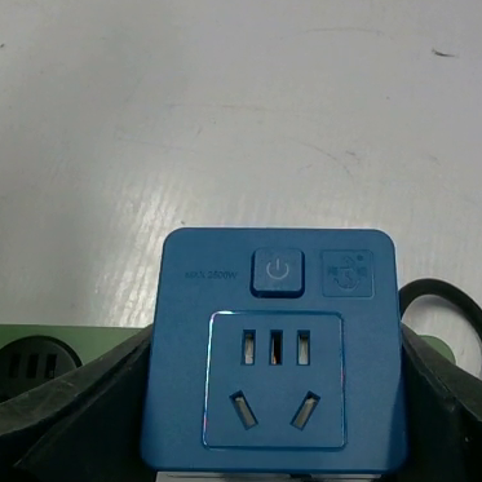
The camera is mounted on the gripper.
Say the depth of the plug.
4.6 in
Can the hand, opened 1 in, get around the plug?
nope
